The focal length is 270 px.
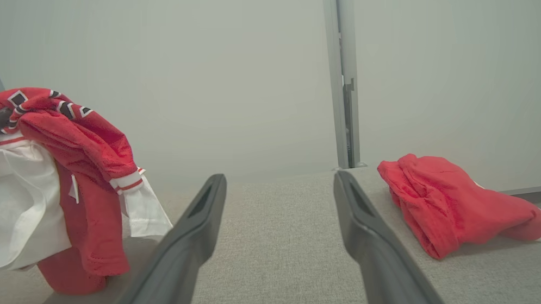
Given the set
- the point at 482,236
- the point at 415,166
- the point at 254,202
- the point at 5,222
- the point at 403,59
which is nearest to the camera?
the point at 5,222

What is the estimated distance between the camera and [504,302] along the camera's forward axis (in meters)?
0.220

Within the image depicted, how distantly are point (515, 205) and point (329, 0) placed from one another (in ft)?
1.994

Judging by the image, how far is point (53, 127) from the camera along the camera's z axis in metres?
0.219

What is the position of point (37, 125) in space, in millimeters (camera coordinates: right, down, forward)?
(-188, -22, 217)

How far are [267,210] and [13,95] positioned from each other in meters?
0.317

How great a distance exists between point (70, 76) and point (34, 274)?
0.613 meters

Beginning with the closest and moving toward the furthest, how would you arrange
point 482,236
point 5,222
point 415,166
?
point 5,222 → point 482,236 → point 415,166

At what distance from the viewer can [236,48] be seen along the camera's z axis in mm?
723

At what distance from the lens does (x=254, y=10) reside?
69.1cm

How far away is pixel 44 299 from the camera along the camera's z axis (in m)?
0.309

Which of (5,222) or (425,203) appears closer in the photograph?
(5,222)

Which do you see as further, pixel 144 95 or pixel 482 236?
pixel 144 95

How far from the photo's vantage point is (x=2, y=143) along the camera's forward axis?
21.5 cm

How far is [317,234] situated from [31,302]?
0.350 meters

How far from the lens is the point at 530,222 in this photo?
0.265 m

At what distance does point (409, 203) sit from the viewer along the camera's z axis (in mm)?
303

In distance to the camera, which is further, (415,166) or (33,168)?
(415,166)

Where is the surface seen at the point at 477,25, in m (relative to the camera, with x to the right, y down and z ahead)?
(0.529, -0.325, 0.665)

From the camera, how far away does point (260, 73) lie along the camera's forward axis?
2.435 ft

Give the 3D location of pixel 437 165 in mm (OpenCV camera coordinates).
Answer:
(229, 19, 362)

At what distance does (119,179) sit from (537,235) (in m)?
0.431

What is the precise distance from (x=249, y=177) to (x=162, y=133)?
294 mm
